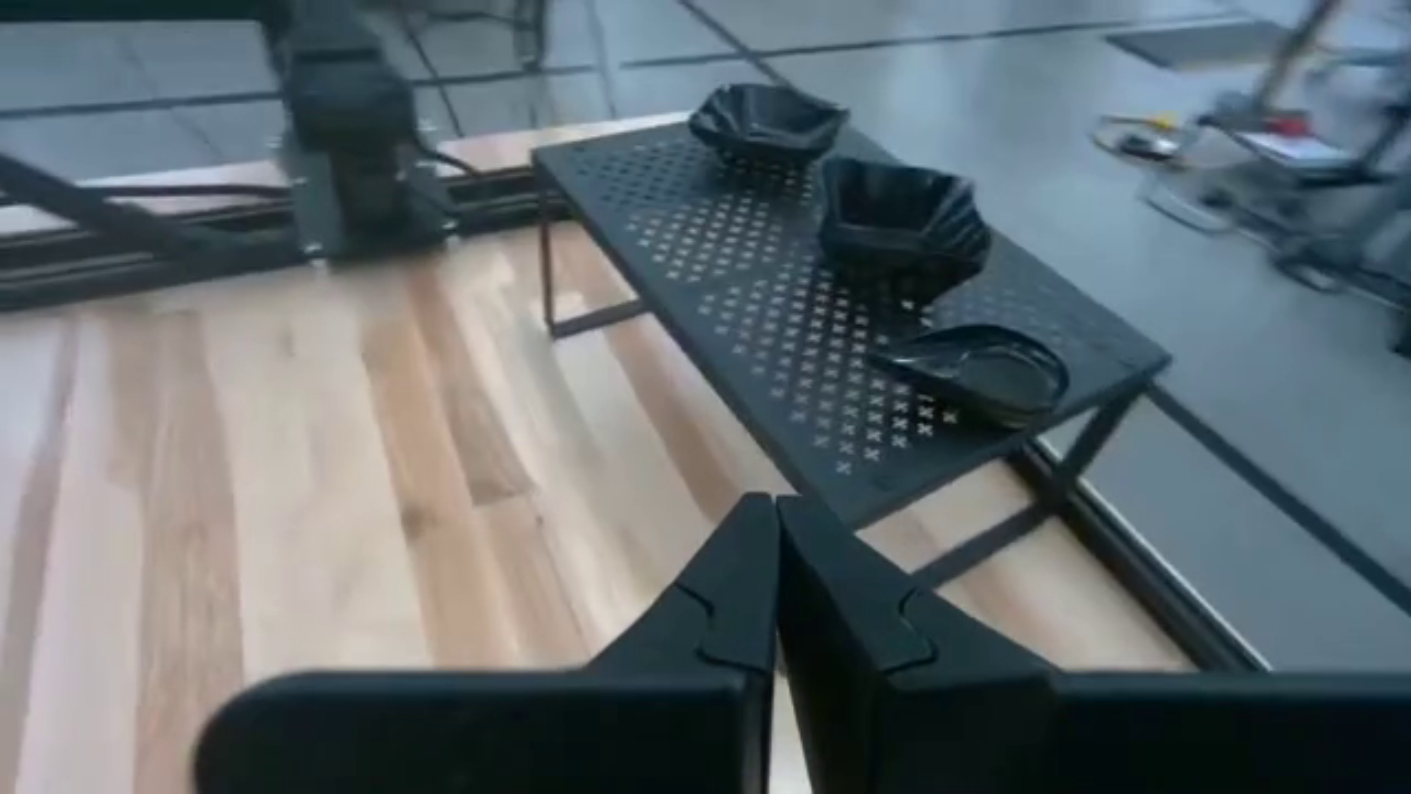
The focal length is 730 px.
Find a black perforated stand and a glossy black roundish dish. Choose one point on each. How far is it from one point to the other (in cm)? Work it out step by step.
Black perforated stand: at (702, 221), depth ≈ 42.9 cm
Glossy black roundish dish: at (761, 122), depth ≈ 48.2 cm
Gap across the image ≈ 8.9 cm
Depth gap = 48.2 - 42.9 = 5.3 cm
Distance = √(gap across the image² + depth gap²) = √(8.9² + 5.3²) = 10.4 cm
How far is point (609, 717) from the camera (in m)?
0.036
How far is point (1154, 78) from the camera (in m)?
3.770
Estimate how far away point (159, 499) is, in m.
0.428
